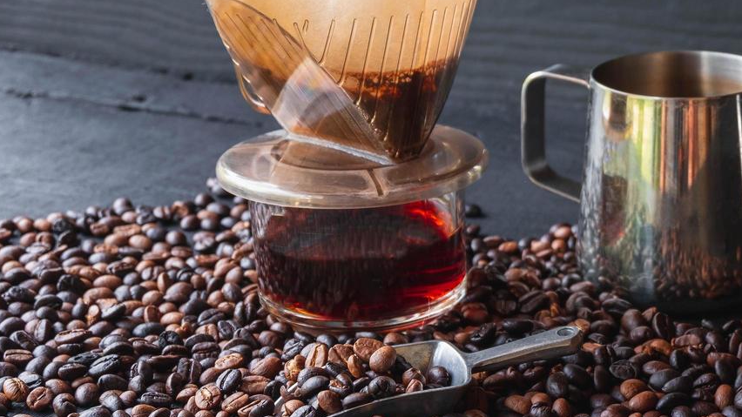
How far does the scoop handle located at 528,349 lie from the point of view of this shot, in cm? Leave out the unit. 71.8
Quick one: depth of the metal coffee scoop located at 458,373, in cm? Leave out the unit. 71.1
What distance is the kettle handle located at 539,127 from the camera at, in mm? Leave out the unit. 813
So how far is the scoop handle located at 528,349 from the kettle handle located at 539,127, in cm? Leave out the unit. 12.9
